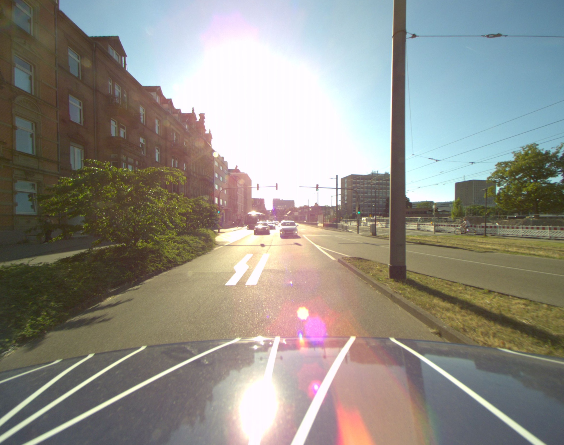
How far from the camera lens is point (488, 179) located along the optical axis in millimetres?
66534

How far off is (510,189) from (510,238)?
56.4 m

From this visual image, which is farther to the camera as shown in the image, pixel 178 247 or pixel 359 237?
pixel 359 237

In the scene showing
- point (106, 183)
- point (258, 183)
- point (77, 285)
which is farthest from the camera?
point (258, 183)

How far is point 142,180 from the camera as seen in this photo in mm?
7339

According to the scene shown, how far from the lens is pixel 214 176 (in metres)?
50.7

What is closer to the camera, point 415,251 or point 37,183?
point 415,251

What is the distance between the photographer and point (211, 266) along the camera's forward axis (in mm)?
8191

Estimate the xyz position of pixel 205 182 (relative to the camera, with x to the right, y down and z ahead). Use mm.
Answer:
(-14454, -7614, 41916)

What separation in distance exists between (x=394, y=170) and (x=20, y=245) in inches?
740

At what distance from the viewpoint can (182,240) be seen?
10.1 meters

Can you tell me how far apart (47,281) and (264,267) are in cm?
546

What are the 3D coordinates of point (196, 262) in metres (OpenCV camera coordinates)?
(-3.58, 1.65, 9.13)

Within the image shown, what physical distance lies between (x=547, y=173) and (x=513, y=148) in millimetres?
9216

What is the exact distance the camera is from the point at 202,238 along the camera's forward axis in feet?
40.9

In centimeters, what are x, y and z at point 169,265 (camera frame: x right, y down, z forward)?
(-387, 146, 752)

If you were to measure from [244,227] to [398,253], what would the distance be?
127ft

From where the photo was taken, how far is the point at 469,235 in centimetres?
2188

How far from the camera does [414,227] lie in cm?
3604

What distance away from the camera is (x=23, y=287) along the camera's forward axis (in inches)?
137

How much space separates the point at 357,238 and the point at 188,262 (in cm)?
1337

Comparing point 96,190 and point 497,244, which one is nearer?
point 96,190

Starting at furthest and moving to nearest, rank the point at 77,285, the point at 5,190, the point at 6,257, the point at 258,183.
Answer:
the point at 258,183 > the point at 5,190 > the point at 6,257 > the point at 77,285
